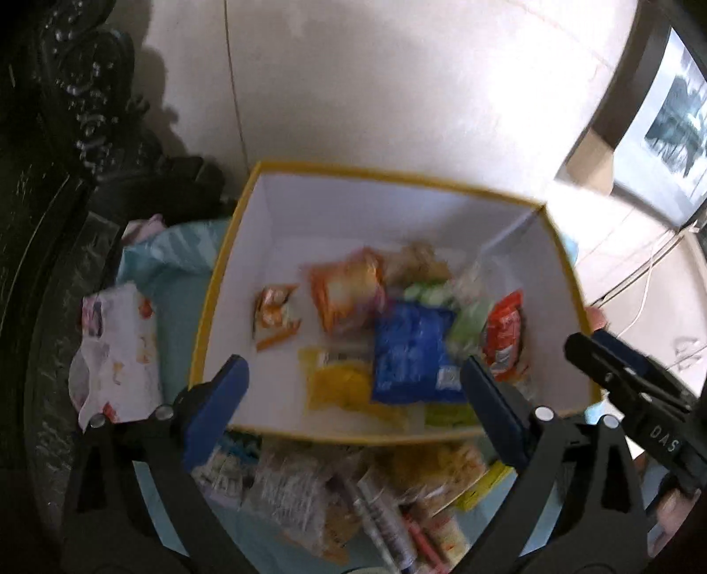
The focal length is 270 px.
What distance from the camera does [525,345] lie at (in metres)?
0.27

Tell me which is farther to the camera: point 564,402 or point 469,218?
point 469,218

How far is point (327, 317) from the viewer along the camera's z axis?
0.26m

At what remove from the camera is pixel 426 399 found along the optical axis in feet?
0.67

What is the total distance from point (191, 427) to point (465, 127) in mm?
373

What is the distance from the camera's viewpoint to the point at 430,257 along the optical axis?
29.2cm

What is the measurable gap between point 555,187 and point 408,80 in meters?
0.31

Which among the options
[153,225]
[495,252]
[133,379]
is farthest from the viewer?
[495,252]

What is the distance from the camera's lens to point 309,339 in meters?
0.27

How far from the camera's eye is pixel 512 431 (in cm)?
6.3

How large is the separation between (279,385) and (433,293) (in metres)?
0.19

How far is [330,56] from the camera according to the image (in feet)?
0.68

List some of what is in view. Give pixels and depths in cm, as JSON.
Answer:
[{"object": "box", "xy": [353, 176], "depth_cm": 24.8}]

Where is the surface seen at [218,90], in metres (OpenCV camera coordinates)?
(-0.152, -0.217, 0.223)

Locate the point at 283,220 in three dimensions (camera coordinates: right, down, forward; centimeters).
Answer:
(-8.0, -7.0, 30.3)

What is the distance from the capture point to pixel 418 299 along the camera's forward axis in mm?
285

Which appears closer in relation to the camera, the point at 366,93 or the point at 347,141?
the point at 366,93

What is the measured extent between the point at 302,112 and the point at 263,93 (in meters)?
0.05
